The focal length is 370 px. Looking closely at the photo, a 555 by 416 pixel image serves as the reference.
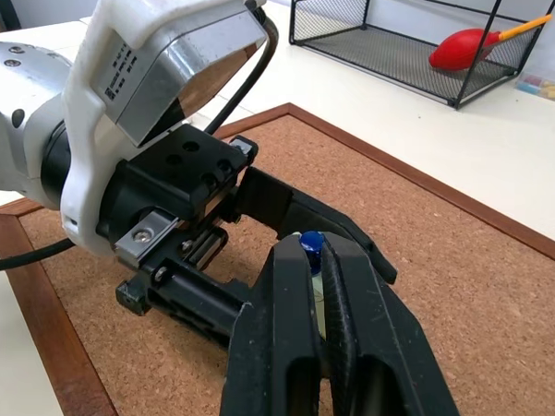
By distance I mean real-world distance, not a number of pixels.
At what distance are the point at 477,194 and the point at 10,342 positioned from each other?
0.345 metres

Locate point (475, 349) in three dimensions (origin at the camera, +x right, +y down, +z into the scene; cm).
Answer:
(10.4, 7.5, 18.7)

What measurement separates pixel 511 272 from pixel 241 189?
18.4 centimetres

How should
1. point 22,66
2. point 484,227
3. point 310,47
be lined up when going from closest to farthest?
point 22,66 < point 484,227 < point 310,47

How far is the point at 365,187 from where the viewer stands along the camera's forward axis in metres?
0.289

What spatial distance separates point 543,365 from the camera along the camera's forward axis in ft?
0.597

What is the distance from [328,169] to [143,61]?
0.230m

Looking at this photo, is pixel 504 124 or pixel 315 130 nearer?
pixel 315 130

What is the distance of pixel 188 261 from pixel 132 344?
0.236ft

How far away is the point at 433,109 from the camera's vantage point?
1.398 feet

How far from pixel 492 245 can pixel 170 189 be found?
22.5 centimetres

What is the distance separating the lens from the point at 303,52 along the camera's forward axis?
0.559 metres

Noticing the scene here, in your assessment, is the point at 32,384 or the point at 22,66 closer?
the point at 22,66

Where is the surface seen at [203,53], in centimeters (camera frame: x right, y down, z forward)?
(-1.9, -4.0, 9.3)

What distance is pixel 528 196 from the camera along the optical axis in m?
0.306

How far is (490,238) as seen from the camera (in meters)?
0.252

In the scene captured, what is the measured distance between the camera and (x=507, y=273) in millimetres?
228

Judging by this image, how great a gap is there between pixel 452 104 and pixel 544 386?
0.343 metres

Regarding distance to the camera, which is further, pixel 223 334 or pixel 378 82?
pixel 378 82

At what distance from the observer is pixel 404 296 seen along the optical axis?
0.211m

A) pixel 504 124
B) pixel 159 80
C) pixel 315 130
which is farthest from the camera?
pixel 504 124

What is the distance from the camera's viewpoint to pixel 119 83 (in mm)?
98

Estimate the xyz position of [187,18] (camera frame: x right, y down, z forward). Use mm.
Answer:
(-23, -49, 93)
